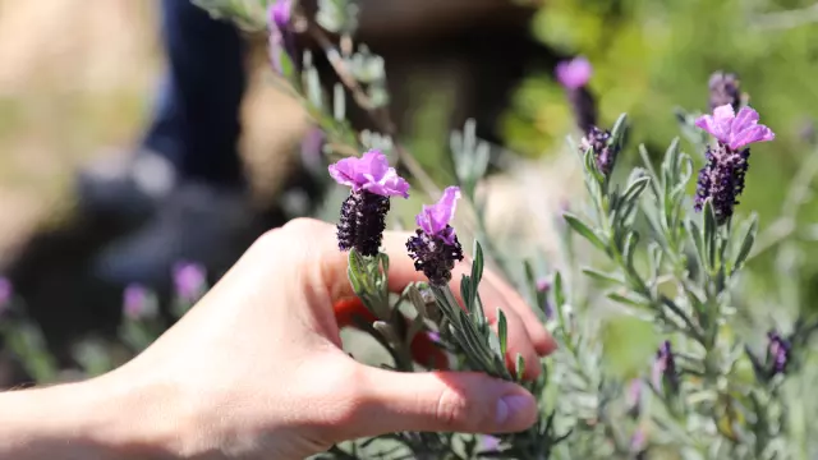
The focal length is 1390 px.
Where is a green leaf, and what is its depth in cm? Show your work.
Position in the image: (709, 234)
Edge pixels: (708, 198), (712, 270)
Apparent size = sqrt((712 - 708)**2 + (270 - 198)**2) = 72 px
Physical size ~ 2.5 cm
Depth = focal length * physical size / apparent size = 1390 * 2.5 / 72 = 48.3 cm
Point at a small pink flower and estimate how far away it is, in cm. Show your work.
Position in the image: (735, 127)
Edge pixels: (695, 120), (775, 134)
Apparent size = sqrt((775 - 695)**2 + (134 - 120)**2) = 81 px
Physical size ~ 2.7 cm
Depth = focal length * physical size / apparent size = 1390 * 2.7 / 81 = 46.3 cm
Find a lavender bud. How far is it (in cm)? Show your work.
Position in the image: (727, 157)
Edge pixels: (716, 220), (741, 107)
Apparent size = sqrt((741 - 716)**2 + (220 - 107)**2) = 116 px
Physical size ~ 3.9 cm
Depth = focal length * physical size / apparent size = 1390 * 3.9 / 116 = 46.7 cm
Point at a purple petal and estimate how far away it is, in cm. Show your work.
Position in the image: (370, 175)
Edge pixels: (330, 165), (408, 185)
Apparent size = sqrt((408 - 330)**2 + (185 - 165)**2) = 81 px
Physical size ~ 2.6 cm
Depth = focal length * physical size / apparent size = 1390 * 2.6 / 81 = 44.6 cm
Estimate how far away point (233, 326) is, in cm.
50.0
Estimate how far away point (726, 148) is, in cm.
46.8
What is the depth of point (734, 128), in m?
0.459
